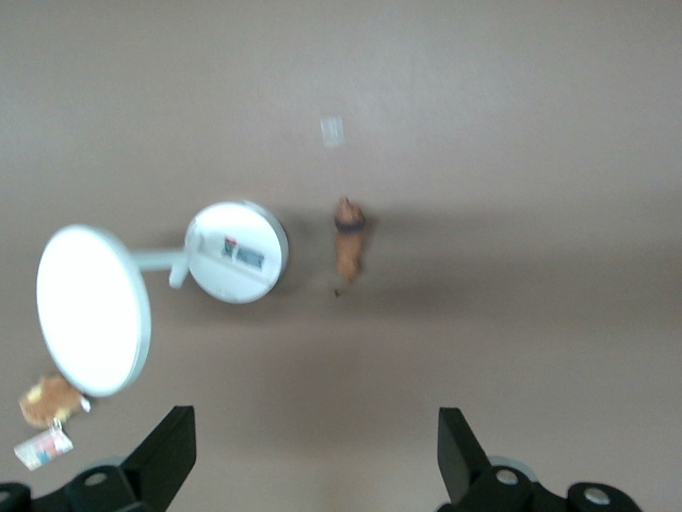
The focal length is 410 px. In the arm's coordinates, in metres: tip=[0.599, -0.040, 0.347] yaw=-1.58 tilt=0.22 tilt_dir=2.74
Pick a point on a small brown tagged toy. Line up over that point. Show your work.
Small brown tagged toy: at (348, 219)
Spot straight below the gripper: (357, 240)
Gap right in the picture ≈ -0.007 m
Gap up in the picture ≈ 0.026 m
Picture right, in the arm's axes = (cos(yaw), sin(yaw)) = (cos(-1.58), sin(-1.58)) = (-0.009, -1.000)
Picture up, in the arm's axes = (-sin(yaw), cos(yaw)) = (1.000, -0.009)
Move = gap right × picture right + gap up × picture up = -0.007 × (-0.009, -1.000) + 0.026 × (1.000, -0.009) = (0.026, 0.007) m
Goal = tip + move = (0.599, -0.040) + (0.026, 0.007) = (0.625, -0.033) m
Length of the move = √(0.026² + 0.007²) = 0.027 m
Lined up before the move (within 0.02 m)? 0.027 ≥ 0.02, so no
